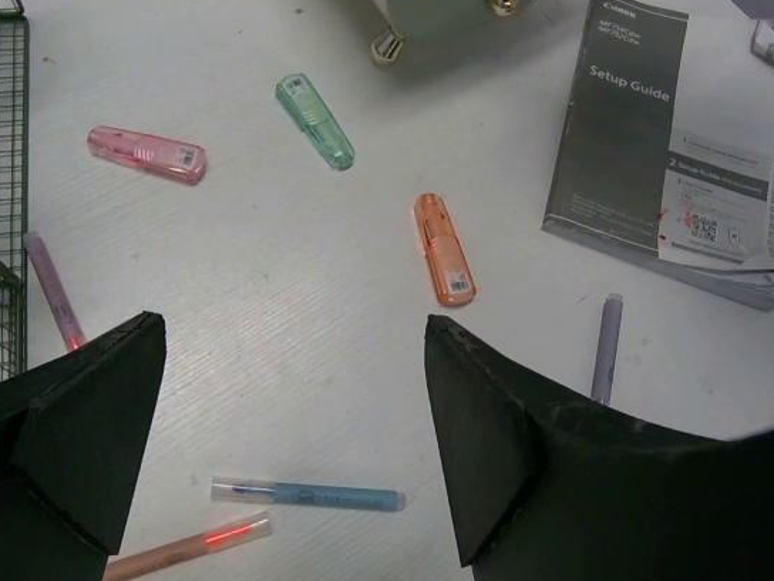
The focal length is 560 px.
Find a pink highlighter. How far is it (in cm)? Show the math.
Pixel: (175, 160)
Opposite edges: (88, 136), (205, 168)
Span in the image = sqrt((205 - 88)^2 + (168 - 136)^2) = 121 px
True span ≈ 8.7 cm
Distance = focal length * true span / span in the image = 560 * 8.7 / 121 = 40.3 cm
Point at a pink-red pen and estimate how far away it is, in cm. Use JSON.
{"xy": [69, 326], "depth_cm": 35.6}
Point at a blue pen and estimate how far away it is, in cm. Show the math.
Pixel: (226, 487)
Opposite edges: (212, 487), (404, 502)
Span in the image = sqrt((404 - 212)^2 + (502 - 487)^2) = 193 px
True span ≈ 11.9 cm
Distance = focal length * true span / span in the image = 560 * 11.9 / 193 = 34.5 cm
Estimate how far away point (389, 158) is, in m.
0.433
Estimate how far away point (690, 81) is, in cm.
47.7
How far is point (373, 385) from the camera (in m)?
0.372
